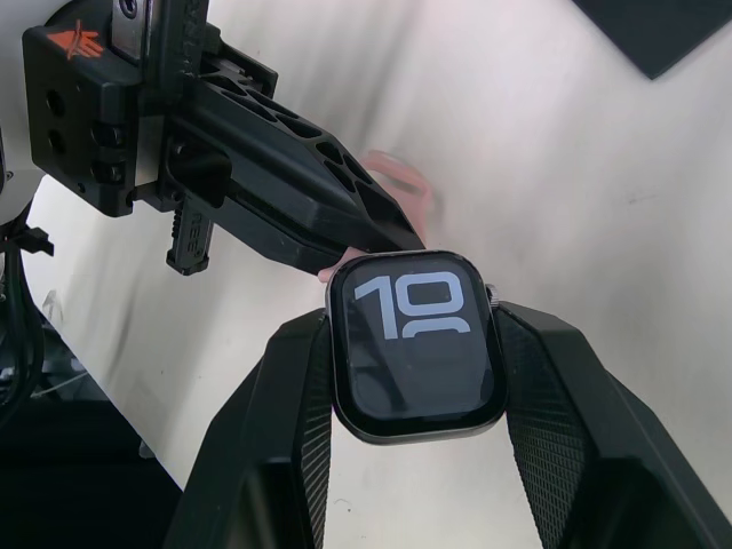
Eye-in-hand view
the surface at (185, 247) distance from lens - 15.6 centimeters
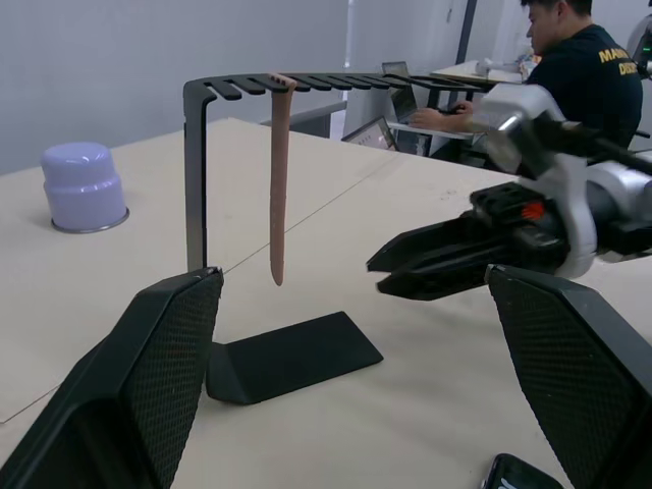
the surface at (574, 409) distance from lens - 6.9 centimeters
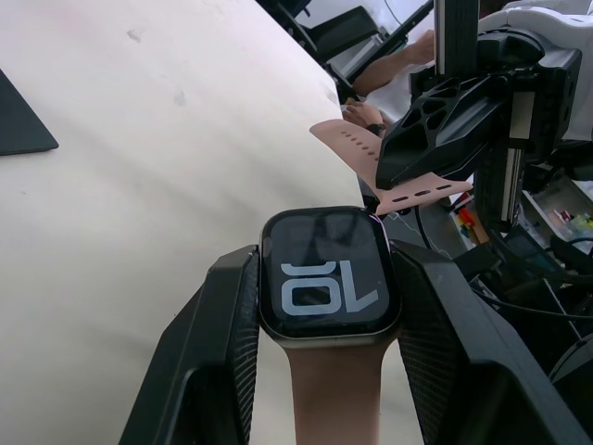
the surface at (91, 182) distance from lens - 15.7 centimeters
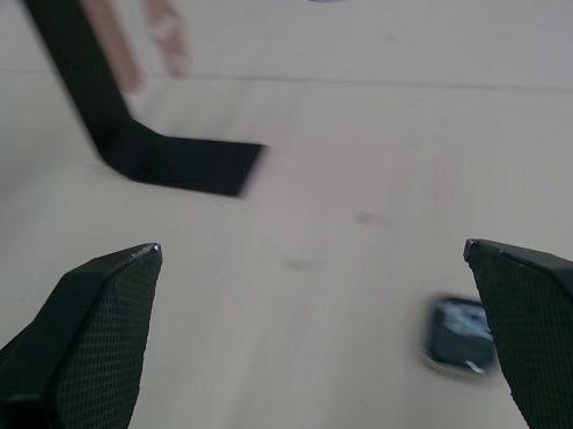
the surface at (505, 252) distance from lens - 9.1 centimeters
